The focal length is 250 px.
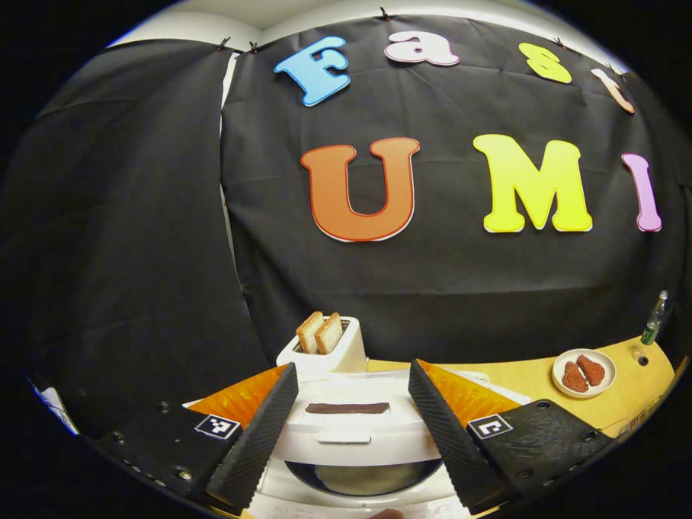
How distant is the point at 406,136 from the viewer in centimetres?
51.9

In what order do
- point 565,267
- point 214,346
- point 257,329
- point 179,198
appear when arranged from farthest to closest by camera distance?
point 257,329, point 214,346, point 179,198, point 565,267

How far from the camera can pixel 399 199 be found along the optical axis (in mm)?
556

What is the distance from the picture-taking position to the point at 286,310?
704mm

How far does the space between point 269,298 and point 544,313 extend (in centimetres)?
79.4

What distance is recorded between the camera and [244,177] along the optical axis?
0.629 metres

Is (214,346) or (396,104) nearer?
(396,104)

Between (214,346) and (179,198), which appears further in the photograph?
(214,346)

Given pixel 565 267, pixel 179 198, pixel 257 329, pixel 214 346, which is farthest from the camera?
pixel 257 329

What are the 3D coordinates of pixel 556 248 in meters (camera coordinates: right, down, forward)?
(0.523, -0.034, 0.438)

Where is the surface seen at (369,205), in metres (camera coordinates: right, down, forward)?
(0.056, -0.151, 0.583)

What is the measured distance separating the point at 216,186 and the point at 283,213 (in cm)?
23.3

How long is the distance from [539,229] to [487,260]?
0.557ft

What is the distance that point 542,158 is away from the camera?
0.406 meters

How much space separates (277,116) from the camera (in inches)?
23.55

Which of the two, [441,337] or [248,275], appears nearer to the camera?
[441,337]

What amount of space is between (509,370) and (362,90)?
89.5cm

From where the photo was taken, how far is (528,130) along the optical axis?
0.399m

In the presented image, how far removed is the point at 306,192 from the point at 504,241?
52.4 cm

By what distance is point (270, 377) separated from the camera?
12.1 cm

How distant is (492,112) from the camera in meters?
0.423

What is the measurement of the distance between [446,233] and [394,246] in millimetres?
132

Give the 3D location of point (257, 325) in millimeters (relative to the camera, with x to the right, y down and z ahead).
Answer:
(-284, 235, 717)
